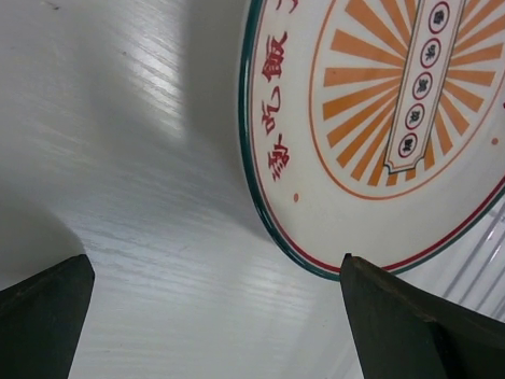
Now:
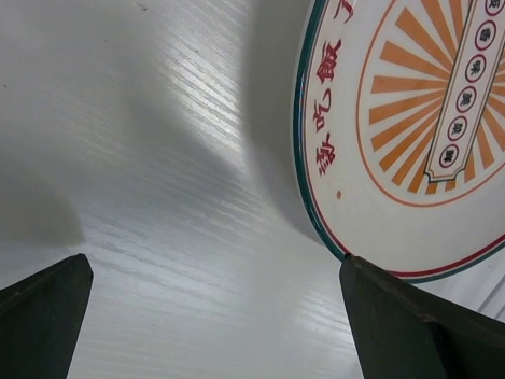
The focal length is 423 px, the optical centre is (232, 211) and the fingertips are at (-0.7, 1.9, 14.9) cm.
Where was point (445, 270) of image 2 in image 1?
[411, 261]
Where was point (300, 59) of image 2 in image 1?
[242, 59]
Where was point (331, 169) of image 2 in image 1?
[285, 172]
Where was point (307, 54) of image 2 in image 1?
[249, 52]
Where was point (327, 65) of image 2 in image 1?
[274, 61]
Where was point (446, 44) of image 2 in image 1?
[399, 29]
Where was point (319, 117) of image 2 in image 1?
[269, 119]
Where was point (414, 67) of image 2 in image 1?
[366, 55]
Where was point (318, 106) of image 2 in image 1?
[266, 106]
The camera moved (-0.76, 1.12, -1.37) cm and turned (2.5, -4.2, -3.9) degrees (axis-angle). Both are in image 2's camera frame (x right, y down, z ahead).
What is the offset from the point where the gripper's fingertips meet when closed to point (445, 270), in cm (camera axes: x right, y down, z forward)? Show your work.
Same point in image 1: (411, 261)
Lens distortion: small
Without the rotation = (411, 261) rotated by (-2.5, 4.2, 3.9) degrees = (446, 296)
Disparity in y = 296 - 270 = 26 px
Pixels from centre = 296 - 211 = 85 px
Depth = (focal length * move down - pixels from centre * move ahead) / disparity = (423 * 1.12 - 85 * (-1.37)) / 26 = (473.76 - (-116.45)) / 26 = 590.21 / 26 = 22.7 cm
Right of the camera = (x - centre x) * depth / focal length = (445 - 232) * 22.7 / 423 = 11.4 cm
Down from the camera = (y - centre y) * depth / focal length = (270 - 211) * 22.7 / 423 = 3.2 cm
Offset = (right, down, depth) - fingertips = (11.4, 3.2, 22.7) - (-0.7, 1.9, 14.9) = (12.1, 1.3, 7.8) cm
Would the fingertips close on that exact spot? no
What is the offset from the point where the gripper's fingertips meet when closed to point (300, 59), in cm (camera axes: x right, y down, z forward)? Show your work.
Same point in image 1: (242, 59)
Lens distortion: small
Without the rotation = (242, 59) rotated by (-2.5, 4.2, 3.9) degrees = (282, 81)
Disparity in y = 81 - 59 = 22 px
Pixels from centre = 81 - 211 = -130 px
Depth = (focal length * move down - pixels from centre * move ahead) / disparity = (423 * 1.12 - (-130) * (-1.37)) / 22 = (473.76 - 178.1) / 22 = 295.66 / 22 = 13.4 cm
Right of the camera = (x - centre x) * depth / focal length = (300 - 232) * 13.4 / 423 = 2.2 cm
Down from the camera = (y - centre y) * depth / focal length = (59 - 211) * 13.4 / 423 = -4.8 cm
Offset = (right, down, depth) - fingertips = (2.2, -4.8, 13.4) - (-0.7, 1.9, 14.9) = (2.9, -6.7, -1.5) cm
Would the fingertips close on that exact spot? no
